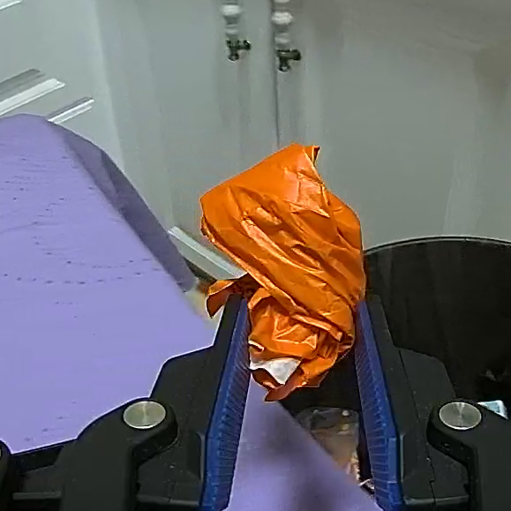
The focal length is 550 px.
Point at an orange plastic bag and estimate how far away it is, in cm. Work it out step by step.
Location: (296, 240)
Edges: (235, 177), (336, 361)
Size in pixels = sqrt((336 - 235)**2 + (361 - 177)**2) = 210 px
Actual size ~ 5.1 cm
Distance = focal length * actual size / size in pixels = 550 * 5.1 / 210 = 13.4 cm
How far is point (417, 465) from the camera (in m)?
0.07
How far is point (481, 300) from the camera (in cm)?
40.1
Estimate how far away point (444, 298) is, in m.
0.40
